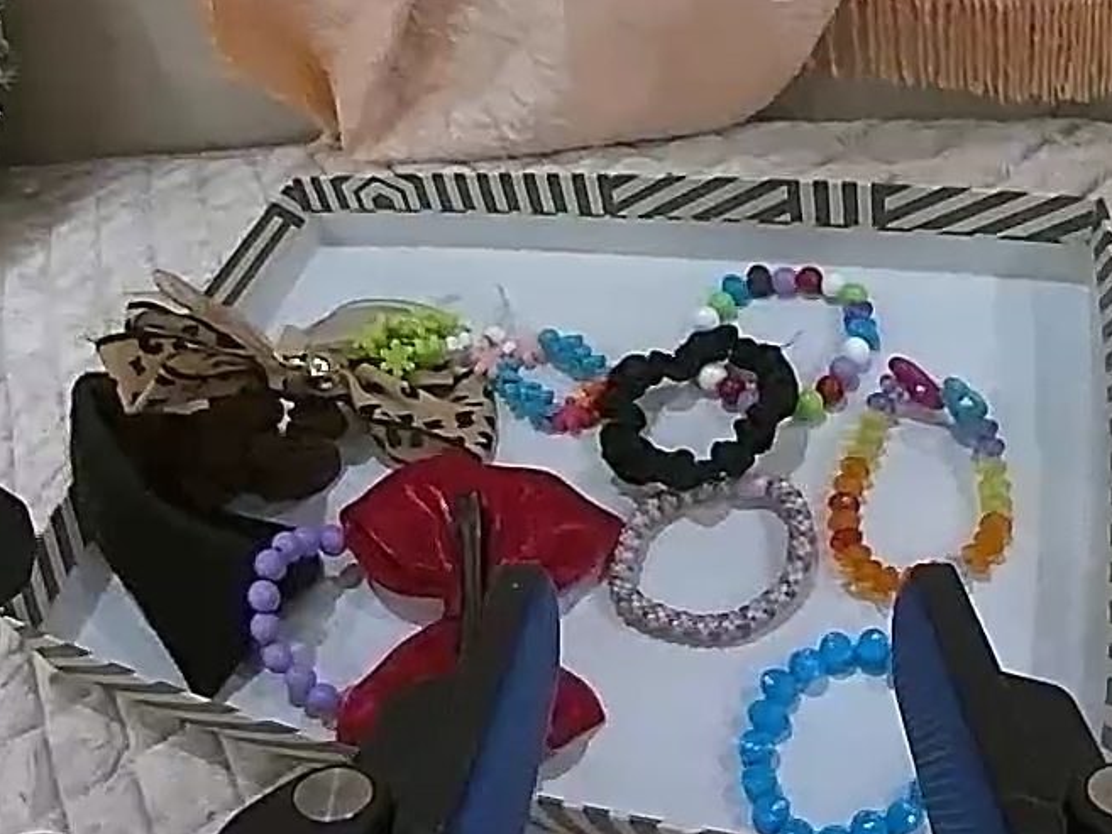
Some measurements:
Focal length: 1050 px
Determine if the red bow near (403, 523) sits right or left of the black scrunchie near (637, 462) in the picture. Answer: left
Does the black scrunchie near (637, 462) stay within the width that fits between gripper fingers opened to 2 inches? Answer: no
